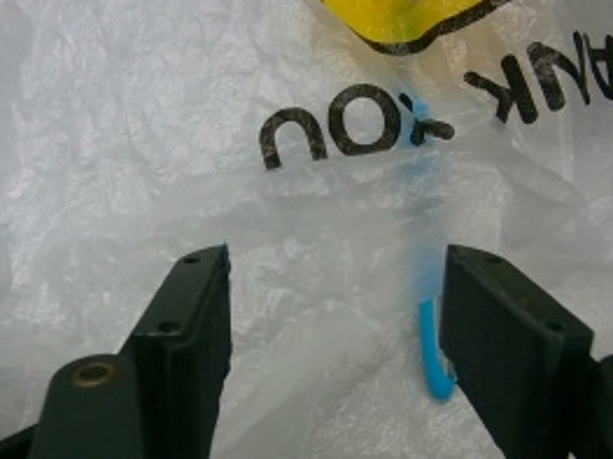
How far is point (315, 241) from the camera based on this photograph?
7.35 inches

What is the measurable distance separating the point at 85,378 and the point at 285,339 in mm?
105

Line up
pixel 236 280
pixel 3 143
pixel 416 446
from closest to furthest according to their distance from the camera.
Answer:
pixel 416 446 < pixel 236 280 < pixel 3 143

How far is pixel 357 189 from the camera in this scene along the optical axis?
0.196 m

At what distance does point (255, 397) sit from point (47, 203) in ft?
0.369

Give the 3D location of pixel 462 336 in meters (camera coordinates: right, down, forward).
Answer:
(0.030, 0.021, 0.097)

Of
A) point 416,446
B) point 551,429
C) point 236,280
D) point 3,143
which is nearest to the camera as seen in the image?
point 551,429

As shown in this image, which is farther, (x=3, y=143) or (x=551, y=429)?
(x=3, y=143)

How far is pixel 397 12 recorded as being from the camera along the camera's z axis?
0.232 m

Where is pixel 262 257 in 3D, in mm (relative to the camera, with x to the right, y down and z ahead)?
(-16, 10, 183)

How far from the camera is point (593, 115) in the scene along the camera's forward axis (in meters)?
0.213

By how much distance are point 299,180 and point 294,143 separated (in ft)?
0.058

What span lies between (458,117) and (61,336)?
6.83 inches

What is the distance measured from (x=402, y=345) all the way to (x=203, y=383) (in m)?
0.105

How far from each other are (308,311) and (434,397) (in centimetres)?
4.9

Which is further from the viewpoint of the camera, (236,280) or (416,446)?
(236,280)

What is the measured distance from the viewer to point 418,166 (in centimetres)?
20.1

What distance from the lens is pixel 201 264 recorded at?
95 mm

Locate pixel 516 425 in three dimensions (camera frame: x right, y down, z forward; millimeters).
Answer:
(33, 31, 79)

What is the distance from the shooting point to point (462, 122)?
0.695ft

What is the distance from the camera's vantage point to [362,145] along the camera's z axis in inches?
8.04

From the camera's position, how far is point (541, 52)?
8.99 inches
